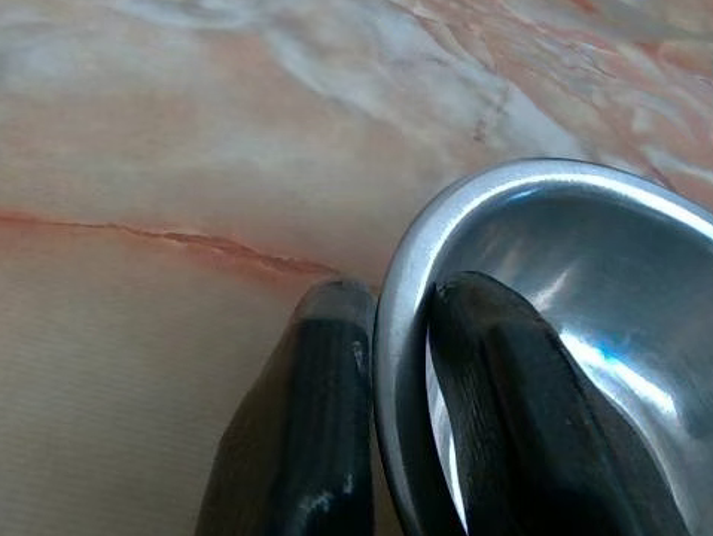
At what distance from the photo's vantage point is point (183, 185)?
152mm

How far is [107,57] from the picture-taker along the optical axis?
0.558 feet

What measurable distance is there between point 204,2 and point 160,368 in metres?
0.134

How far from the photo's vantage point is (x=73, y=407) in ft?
0.370

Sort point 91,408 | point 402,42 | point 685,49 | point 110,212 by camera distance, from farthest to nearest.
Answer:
point 685,49, point 402,42, point 110,212, point 91,408

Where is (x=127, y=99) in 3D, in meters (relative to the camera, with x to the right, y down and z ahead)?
(-0.062, -0.046, 0.163)

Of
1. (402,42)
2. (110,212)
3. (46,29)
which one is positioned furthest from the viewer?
(402,42)

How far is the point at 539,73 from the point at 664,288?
5.26 inches

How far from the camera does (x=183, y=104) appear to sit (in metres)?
0.168

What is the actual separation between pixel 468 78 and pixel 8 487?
19.0cm

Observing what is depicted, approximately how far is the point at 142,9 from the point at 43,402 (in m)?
0.130

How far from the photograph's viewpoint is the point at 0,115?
0.147 metres

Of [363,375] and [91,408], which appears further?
[91,408]

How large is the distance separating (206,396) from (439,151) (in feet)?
0.360

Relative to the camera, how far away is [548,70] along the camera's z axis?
247 mm

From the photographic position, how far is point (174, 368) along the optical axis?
0.123 metres

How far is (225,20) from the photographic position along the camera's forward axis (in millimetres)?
197

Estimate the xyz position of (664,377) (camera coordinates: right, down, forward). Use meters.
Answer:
(0.074, 0.026, 0.144)

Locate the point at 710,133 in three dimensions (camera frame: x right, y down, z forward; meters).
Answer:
(0.154, -0.059, 0.260)

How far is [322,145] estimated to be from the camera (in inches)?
6.93

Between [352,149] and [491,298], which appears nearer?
[491,298]

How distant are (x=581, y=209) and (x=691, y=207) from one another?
0.026 meters
